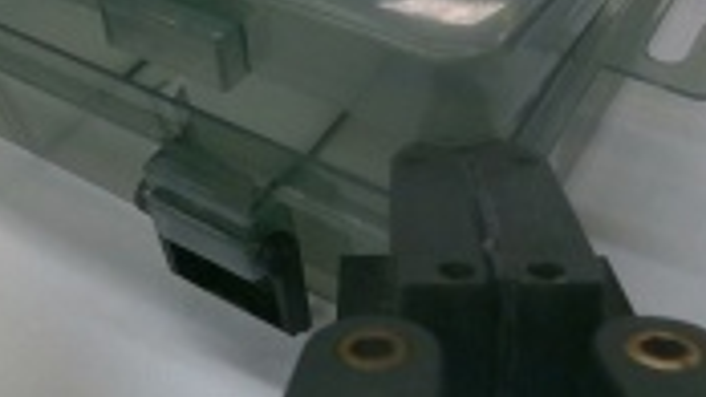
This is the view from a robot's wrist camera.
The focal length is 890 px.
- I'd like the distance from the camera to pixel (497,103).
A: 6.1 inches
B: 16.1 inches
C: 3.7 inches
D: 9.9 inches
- C
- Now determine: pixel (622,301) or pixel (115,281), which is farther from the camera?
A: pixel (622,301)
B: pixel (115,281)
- B
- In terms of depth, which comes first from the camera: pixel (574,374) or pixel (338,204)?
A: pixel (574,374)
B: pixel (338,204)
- A
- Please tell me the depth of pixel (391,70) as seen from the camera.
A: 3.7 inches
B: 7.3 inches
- A
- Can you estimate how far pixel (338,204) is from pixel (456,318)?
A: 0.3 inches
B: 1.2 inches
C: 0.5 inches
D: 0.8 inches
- B
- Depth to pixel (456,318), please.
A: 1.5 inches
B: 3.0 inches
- B
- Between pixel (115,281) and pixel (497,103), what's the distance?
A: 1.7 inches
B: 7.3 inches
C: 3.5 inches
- C
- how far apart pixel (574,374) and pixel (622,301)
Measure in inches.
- 0.3 inches
